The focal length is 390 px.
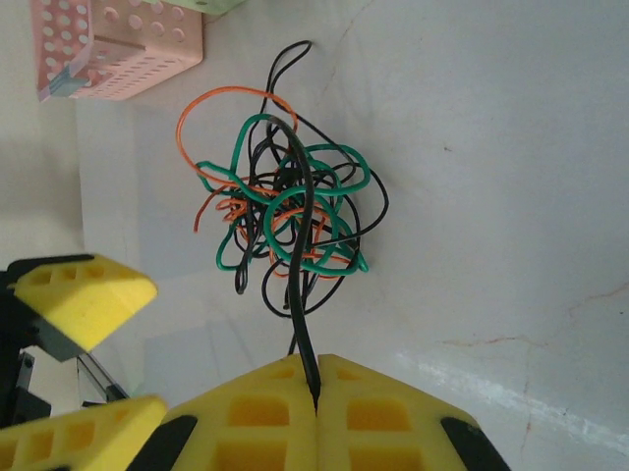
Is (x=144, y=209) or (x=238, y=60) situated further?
(x=144, y=209)

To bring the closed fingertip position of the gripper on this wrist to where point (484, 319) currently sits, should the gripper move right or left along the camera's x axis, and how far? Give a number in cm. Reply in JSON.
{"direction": "right", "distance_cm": 7.0}

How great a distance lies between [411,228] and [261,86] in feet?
0.471

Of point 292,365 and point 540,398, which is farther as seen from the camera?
point 540,398

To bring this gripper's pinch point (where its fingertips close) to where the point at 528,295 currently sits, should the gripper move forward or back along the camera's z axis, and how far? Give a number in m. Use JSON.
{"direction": "forward", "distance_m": 0.052}

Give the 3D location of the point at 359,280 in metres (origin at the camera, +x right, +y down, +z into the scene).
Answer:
(0.025, 0.024, 0.207)

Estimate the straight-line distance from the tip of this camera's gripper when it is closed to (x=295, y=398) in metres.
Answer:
0.025

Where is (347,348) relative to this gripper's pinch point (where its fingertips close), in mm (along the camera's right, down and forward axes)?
(18, 30, 123)

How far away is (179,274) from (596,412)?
0.329 metres

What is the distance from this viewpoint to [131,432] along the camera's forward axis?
0.468ft

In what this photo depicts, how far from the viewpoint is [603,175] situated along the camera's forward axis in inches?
4.97

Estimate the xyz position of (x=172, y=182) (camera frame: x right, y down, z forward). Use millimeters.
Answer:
(-133, -51, 365)

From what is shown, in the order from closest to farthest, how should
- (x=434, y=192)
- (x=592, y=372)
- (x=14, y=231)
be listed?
(x=592, y=372) < (x=434, y=192) < (x=14, y=231)

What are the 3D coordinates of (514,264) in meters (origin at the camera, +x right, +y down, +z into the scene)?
(0.078, 0.011, 0.149)

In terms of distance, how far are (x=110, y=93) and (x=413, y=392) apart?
0.420 metres

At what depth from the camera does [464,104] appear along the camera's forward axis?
15.8 cm

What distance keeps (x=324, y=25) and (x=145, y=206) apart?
29.2 cm

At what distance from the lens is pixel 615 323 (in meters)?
0.127

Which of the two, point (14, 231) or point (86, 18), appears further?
point (14, 231)

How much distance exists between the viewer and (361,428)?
0.226 ft

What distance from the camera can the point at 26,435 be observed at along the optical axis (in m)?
0.136

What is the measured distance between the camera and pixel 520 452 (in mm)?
152

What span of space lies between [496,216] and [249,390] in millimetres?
122

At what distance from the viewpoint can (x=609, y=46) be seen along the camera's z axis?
0.123 m

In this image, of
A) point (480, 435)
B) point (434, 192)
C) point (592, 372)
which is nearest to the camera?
point (480, 435)

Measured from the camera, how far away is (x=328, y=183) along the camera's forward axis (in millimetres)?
205

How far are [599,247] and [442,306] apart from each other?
0.211 ft
